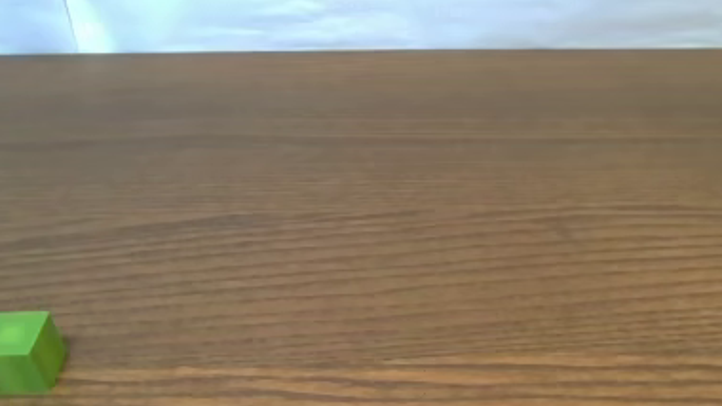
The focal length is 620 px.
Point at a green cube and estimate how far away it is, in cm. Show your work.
Location: (18, 351)
Endpoints: (14, 311), (19, 393)
Size in pixels = √((19 - 14)² + (393 - 311)²) = 82 px
Physical size ≈ 3.7 cm
Distance = focal length · physical size / size in pixels = 620 · 3.7 / 82 = 28.0 cm
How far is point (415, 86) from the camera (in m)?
0.52
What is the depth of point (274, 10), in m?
0.56
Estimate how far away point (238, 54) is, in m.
0.57
